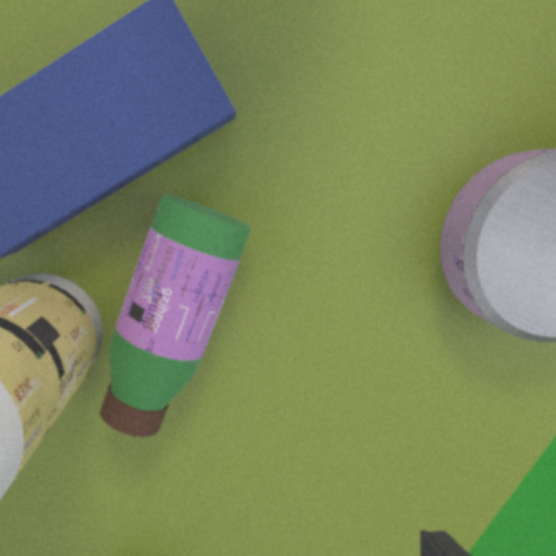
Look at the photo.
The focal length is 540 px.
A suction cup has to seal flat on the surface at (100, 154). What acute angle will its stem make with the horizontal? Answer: approximately 90 deg
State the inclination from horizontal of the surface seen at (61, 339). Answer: approximately 90 deg
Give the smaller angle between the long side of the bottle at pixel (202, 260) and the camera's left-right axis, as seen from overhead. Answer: approximately 68 deg
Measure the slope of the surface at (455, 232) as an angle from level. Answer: approximately 90 deg
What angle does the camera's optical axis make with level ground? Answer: approximately 78 deg
